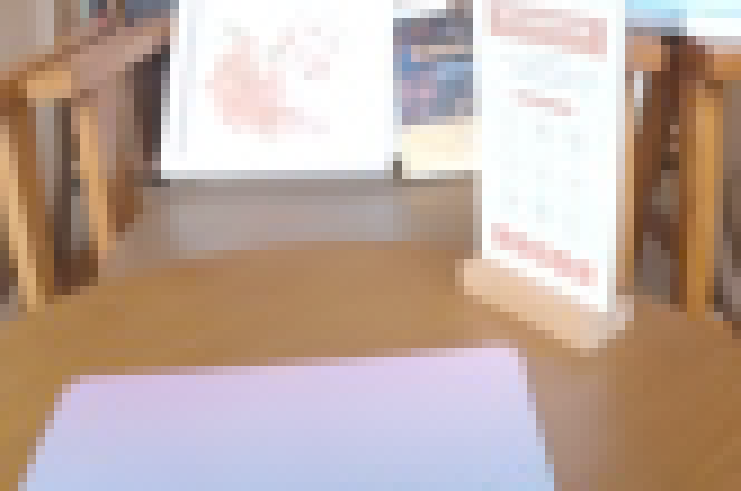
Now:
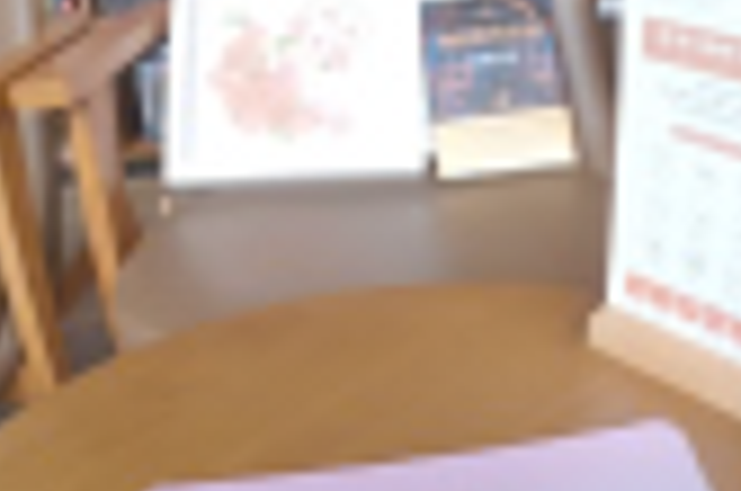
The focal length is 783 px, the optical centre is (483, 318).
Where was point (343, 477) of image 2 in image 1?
[229, 376]
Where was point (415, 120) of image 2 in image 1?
[385, 125]
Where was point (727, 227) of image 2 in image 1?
[562, 177]
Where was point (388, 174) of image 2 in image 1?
[359, 172]
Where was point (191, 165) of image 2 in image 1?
[185, 159]
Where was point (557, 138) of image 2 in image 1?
hidden
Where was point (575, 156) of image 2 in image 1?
hidden
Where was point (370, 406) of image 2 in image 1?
[266, 327]
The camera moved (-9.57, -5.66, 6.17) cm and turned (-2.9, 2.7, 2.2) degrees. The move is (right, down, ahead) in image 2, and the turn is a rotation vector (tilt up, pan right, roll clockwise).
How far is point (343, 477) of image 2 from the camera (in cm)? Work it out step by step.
Match in image 1: (229, 376)
Lens distortion: too large to triangulate
Estimated depth ≈ 35.1 cm
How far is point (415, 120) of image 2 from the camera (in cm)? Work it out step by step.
Match in image 1: (385, 125)
Lens distortion: small
With the camera's turn undone = (385, 125) rotated by (2.9, -2.7, -2.2) degrees = (337, 86)
Shift in x = 337 − 415 = -78 px
Pixels from centre = 337 − 483 = -146 px
Depth = (focal length × move right − pixels from centre × move ahead) ÷ shift = (783 × (-9.57) − (-146) × 6.17) ÷ (-78) = (-7493.31 − (-900.82)) ÷ (-78) = -6592.49 ÷ (-78) = 84.5 cm
